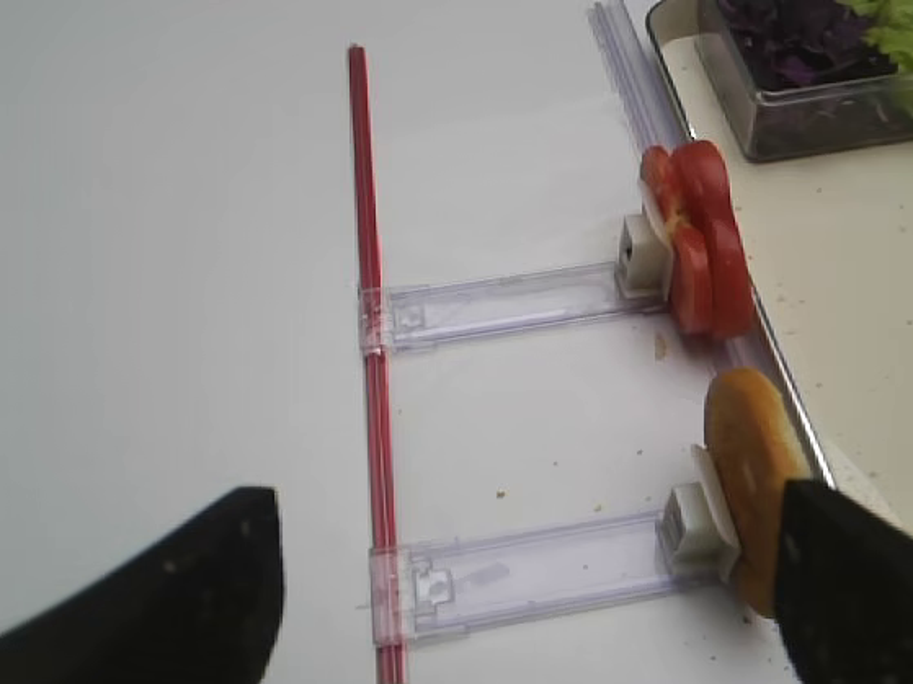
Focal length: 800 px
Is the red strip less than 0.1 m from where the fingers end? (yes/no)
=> No
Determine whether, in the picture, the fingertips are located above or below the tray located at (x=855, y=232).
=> Below
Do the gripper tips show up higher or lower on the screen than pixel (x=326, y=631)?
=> Higher
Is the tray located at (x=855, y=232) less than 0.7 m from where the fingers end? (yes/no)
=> Yes
